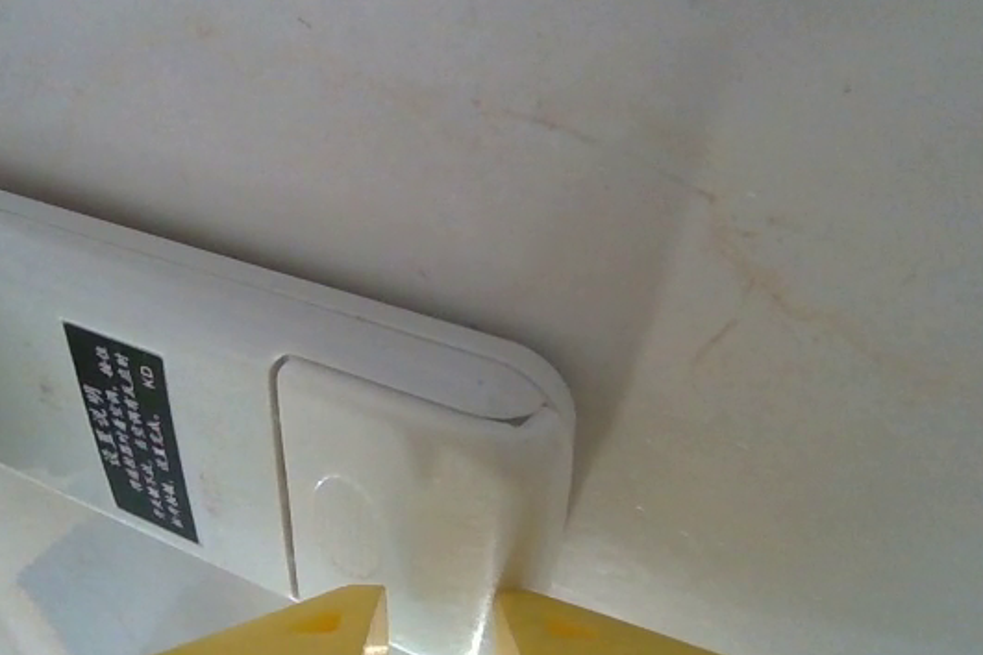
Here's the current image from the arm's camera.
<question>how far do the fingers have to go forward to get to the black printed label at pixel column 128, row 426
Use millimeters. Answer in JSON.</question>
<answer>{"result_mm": 23}</answer>
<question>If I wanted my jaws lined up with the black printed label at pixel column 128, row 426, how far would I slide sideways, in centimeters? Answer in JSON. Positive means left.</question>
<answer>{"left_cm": 4.7}</answer>
